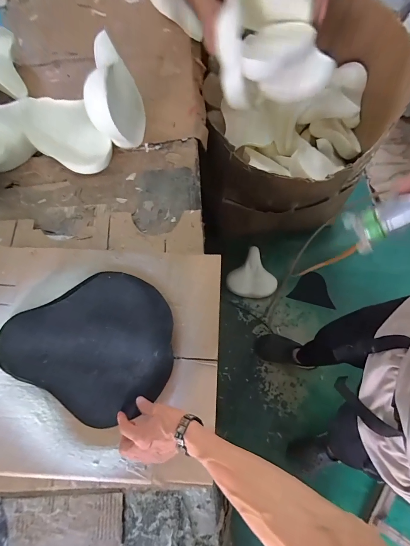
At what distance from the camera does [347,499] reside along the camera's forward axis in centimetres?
107.1

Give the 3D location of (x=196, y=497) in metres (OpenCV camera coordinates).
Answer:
(-0.018, 0.458, 0.564)

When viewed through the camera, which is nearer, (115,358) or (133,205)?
(115,358)

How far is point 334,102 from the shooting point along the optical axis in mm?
1116

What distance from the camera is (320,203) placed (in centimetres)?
117.3

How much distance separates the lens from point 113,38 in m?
1.114

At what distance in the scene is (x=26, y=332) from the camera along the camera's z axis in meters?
0.577

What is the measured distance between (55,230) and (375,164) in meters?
1.630

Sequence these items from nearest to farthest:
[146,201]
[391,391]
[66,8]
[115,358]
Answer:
[391,391] → [115,358] → [146,201] → [66,8]

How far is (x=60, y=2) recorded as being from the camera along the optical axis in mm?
1075

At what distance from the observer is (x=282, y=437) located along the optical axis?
3.941 feet

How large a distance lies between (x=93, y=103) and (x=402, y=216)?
2.163 ft

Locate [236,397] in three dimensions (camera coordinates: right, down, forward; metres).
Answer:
(0.146, 0.572, 1.270)

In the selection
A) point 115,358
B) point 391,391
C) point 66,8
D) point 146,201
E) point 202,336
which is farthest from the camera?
point 66,8

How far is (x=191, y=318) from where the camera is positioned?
62.9 centimetres

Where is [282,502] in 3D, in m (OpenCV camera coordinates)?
(0.086, 0.257, 0.310)

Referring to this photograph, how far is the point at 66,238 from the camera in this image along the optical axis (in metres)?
0.719

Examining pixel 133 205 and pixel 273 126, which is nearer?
pixel 133 205

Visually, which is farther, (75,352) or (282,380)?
(282,380)

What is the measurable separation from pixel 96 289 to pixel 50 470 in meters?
0.370

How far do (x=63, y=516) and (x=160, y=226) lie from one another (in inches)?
25.36

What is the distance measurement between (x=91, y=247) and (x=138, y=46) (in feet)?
3.138

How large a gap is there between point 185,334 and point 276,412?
2.852 feet
